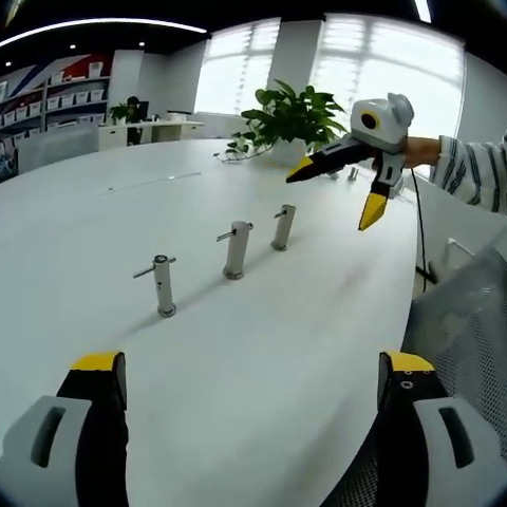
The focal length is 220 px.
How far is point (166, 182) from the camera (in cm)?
49.1
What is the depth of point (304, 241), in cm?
36.2
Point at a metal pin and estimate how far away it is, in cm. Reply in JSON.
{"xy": [286, 216], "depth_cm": 29.8}
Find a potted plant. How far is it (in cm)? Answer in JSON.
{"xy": [293, 124], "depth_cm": 68.5}
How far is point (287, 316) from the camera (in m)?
0.227
